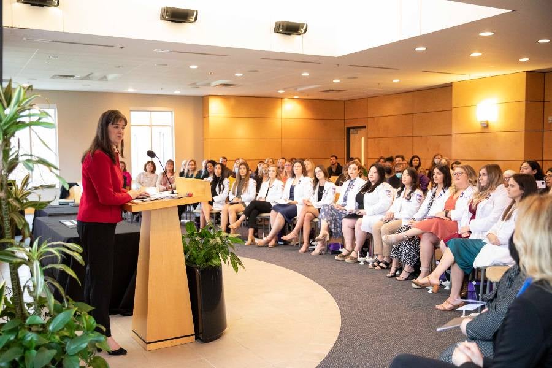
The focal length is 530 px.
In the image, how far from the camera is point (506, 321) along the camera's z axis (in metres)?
1.79

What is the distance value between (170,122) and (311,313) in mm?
12163

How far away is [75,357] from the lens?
7.66 feet

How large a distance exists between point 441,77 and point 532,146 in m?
2.53

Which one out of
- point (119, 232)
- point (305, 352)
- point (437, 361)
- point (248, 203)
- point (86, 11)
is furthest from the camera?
point (248, 203)

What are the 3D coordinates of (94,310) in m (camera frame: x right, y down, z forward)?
(-1.31, 0.91, 3.81)

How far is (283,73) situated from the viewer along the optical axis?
37.2 ft

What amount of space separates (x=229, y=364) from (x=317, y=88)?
38.0 ft

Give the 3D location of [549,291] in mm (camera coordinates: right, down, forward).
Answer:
(928, 365, 1788)

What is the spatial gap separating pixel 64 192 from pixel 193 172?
307 cm

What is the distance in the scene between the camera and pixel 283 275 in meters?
6.70

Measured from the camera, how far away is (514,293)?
2494mm

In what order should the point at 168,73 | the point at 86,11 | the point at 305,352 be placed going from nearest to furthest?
the point at 305,352
the point at 86,11
the point at 168,73

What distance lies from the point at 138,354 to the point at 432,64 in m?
8.34

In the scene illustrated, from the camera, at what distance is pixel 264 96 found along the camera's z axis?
16594 mm

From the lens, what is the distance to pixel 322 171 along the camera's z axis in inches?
333

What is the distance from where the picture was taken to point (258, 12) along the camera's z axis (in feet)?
27.2

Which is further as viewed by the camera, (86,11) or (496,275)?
(86,11)

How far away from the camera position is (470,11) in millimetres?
6672

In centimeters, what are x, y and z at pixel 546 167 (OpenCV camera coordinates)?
(590, -37, 1153)

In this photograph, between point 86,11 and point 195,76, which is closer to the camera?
point 86,11

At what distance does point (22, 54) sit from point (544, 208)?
9153 mm

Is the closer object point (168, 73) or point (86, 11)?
point (86, 11)
